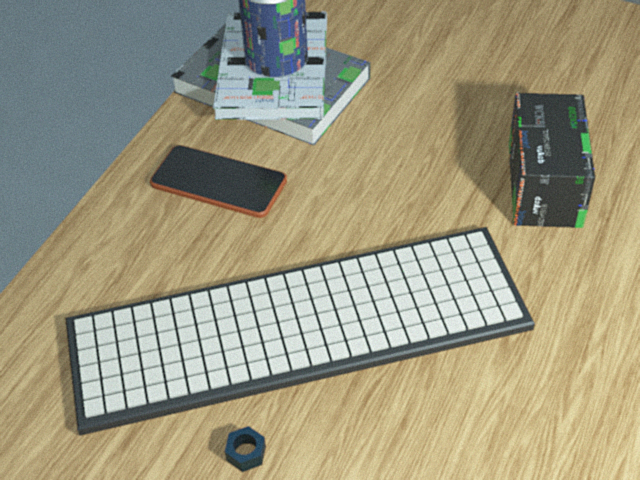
The surface at column 512, row 282 appears at a camera distance of 99.3 cm.
The nut at column 242, row 439 appears at a camera distance of 89.3 cm.
From the surface at column 552, row 163 to the phone at column 219, row 181 it is 35.6 cm.
The distance of the keyboard at column 289, row 328 from the box at column 550, row 160 is about 31.2 cm.
